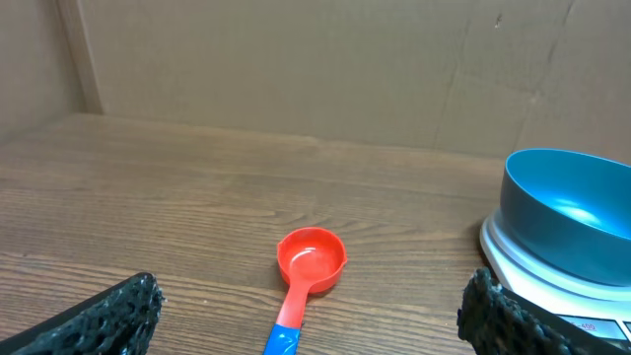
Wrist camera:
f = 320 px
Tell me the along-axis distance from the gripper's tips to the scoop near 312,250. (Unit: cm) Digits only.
18.8

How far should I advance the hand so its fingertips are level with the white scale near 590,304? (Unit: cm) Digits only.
13.2

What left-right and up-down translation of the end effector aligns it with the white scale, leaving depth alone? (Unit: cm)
24.1 to the right, 15.0 down

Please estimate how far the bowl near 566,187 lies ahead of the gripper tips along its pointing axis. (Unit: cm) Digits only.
25.8

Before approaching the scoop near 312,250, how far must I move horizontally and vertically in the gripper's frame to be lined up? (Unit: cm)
0.4 to the left, 13.6 down

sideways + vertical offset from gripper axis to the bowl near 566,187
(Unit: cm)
29.2 to the right, 10.0 down

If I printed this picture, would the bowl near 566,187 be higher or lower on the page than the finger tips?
higher

